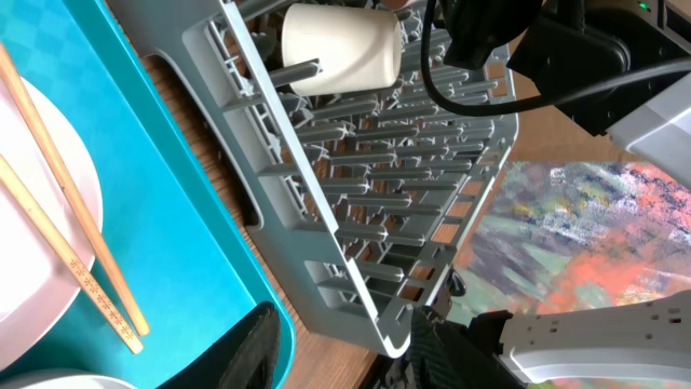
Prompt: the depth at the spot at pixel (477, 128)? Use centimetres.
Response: About 58.8 centimetres.

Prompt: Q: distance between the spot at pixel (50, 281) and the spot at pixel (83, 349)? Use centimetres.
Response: About 5.4 centimetres.

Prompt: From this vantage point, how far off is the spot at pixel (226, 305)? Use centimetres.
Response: About 30.2 centimetres.

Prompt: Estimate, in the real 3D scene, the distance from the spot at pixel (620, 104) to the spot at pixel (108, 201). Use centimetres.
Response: About 32.5 centimetres.

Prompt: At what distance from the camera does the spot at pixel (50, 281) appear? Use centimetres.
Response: About 20.0 centimetres.

